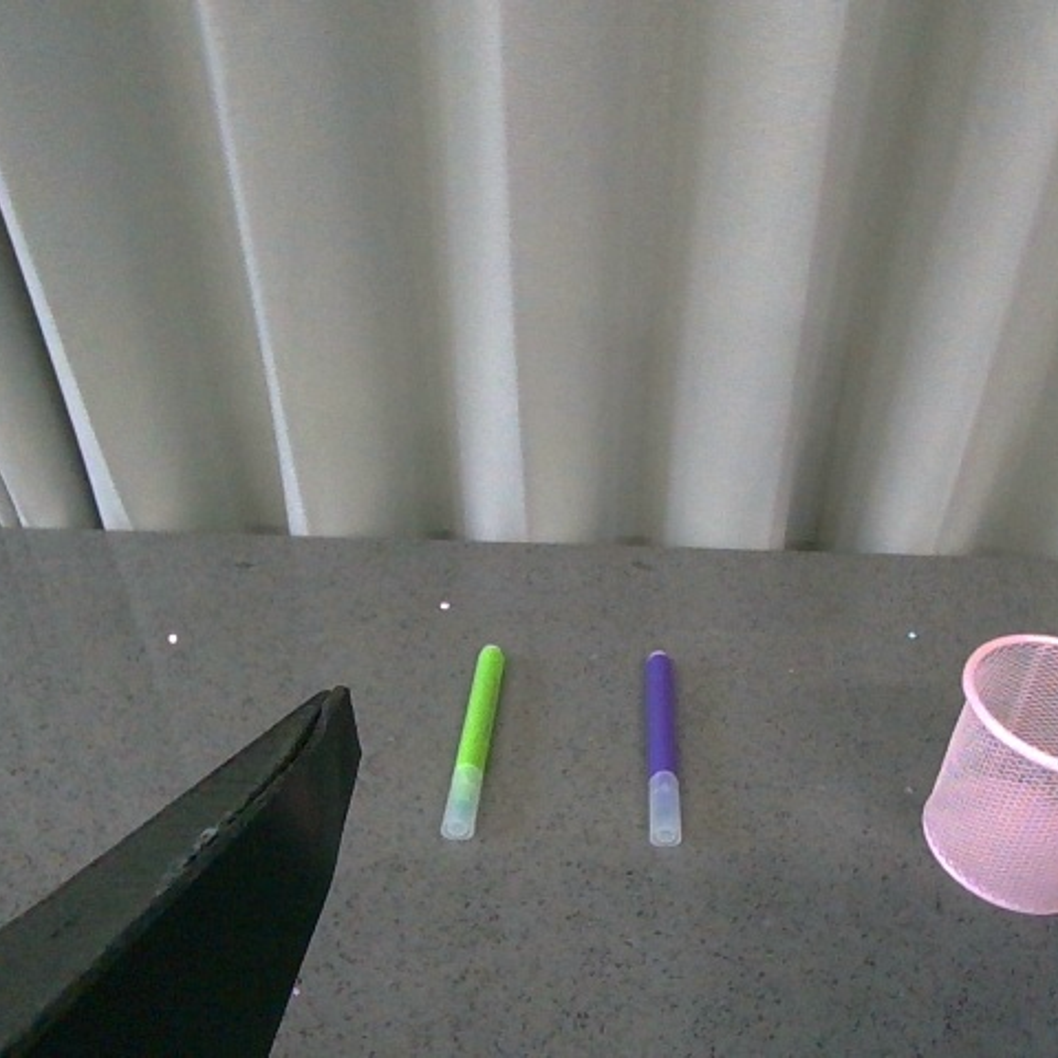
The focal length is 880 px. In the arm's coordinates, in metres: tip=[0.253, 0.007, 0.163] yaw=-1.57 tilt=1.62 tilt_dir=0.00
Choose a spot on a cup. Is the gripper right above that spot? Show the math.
Cup: pixel (1021, 761)
Going straight down, the gripper lands: below the picture
Error right in the picture ≈ 0.162 m
Error up in the picture ≈ 0.198 m
Picture right, in the arm's axes = (cos(yaw), sin(yaw)) = (cos(-1.57), sin(-1.57)) = (0.001, -1.000)
Picture up, in the arm's axes = (-sin(yaw), cos(yaw)) = (1.000, 0.001)
Move = error right × picture right + error up × picture up = 0.162 × (0.001, -1.000) + 0.198 × (1.000, 0.001) = (0.198, -0.162) m
New position = tip + move = (0.253, 0.007) + (0.198, -0.162) = (0.451, -0.155) m
Distance to move = √(0.198² + (-0.162)²) = 0.256 m
Lined up (within 0.02 m)? 0.256 ≥ 0.02, so no
